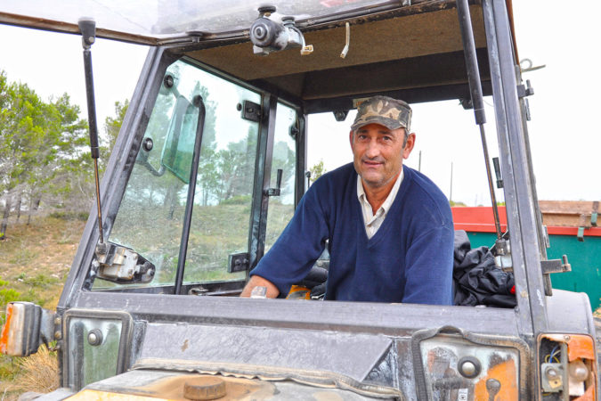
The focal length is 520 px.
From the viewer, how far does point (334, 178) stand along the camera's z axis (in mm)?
2709

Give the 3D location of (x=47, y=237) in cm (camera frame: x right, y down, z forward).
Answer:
(-1041, 152, 2158)

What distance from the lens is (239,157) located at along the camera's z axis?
3271 mm

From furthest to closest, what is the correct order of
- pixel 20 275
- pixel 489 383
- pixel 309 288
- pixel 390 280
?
pixel 20 275
pixel 309 288
pixel 390 280
pixel 489 383

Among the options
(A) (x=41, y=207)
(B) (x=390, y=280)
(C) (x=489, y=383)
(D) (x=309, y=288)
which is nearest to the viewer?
(C) (x=489, y=383)

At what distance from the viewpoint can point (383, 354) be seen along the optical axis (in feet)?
5.03

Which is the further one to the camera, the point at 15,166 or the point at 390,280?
the point at 15,166

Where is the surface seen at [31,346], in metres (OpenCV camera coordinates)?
(-0.98, 0.53, 1.92)

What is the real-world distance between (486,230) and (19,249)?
18626 millimetres

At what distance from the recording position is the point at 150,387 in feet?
4.38

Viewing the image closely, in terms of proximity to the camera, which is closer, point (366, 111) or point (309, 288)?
point (366, 111)

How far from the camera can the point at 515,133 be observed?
1.67 m

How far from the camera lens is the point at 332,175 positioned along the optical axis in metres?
2.73

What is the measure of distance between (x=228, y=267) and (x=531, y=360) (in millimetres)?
2070

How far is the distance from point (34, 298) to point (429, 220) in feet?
38.0

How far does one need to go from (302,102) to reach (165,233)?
1.57 meters

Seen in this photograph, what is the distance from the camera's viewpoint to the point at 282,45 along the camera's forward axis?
188cm

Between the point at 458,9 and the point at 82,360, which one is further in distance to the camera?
the point at 82,360

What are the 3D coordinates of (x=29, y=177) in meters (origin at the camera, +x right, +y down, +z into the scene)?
(-9.41, -0.79, 18.22)

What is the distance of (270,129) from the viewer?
11.3 ft

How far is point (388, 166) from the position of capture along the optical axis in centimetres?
256

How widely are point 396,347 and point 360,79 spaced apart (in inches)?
92.0

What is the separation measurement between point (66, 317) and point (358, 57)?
6.77ft
